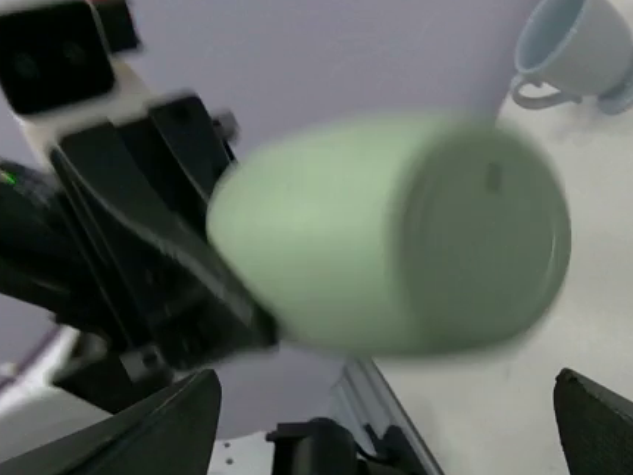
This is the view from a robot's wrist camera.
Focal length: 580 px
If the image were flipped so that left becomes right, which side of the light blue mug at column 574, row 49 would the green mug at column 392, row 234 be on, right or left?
Right
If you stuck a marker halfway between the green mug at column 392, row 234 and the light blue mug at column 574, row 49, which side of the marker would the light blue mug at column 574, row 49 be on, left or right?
Right
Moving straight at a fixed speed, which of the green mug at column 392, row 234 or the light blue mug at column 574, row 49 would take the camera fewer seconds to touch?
The green mug
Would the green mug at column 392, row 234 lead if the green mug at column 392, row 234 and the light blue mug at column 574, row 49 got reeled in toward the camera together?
Yes
